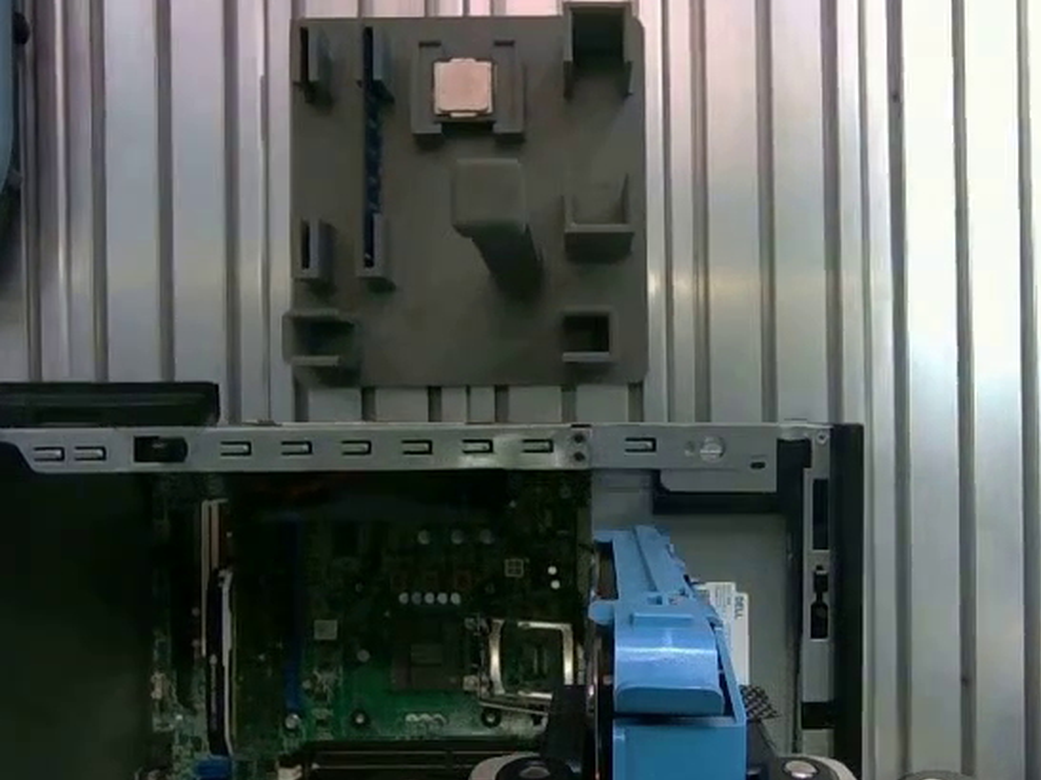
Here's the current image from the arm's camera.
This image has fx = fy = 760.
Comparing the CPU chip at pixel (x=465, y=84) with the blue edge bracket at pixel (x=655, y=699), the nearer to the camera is the blue edge bracket.
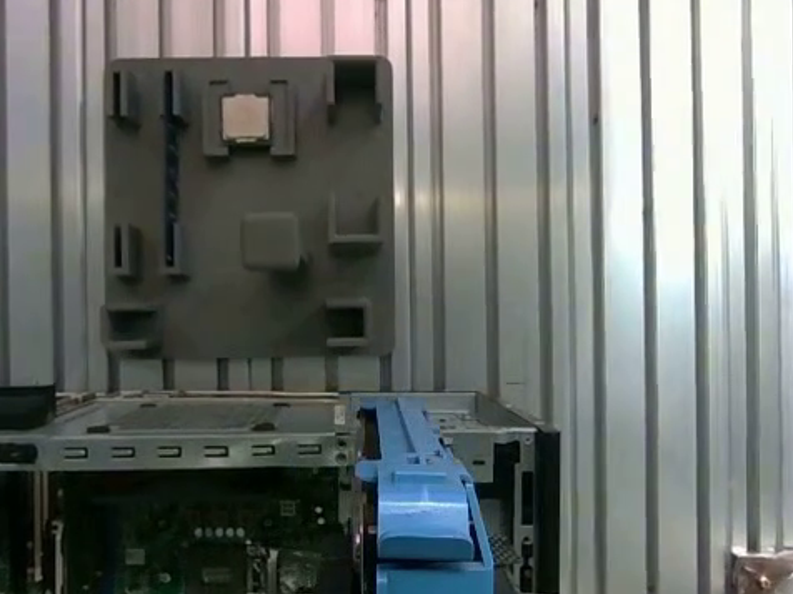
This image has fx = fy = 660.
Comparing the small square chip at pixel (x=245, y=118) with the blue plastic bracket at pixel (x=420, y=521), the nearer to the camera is the blue plastic bracket.
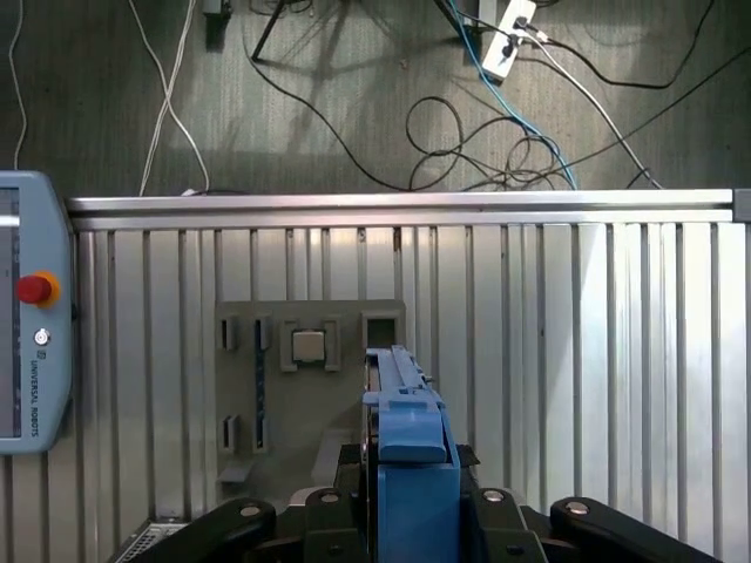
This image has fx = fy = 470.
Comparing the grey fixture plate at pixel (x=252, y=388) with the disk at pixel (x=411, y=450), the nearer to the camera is the disk.
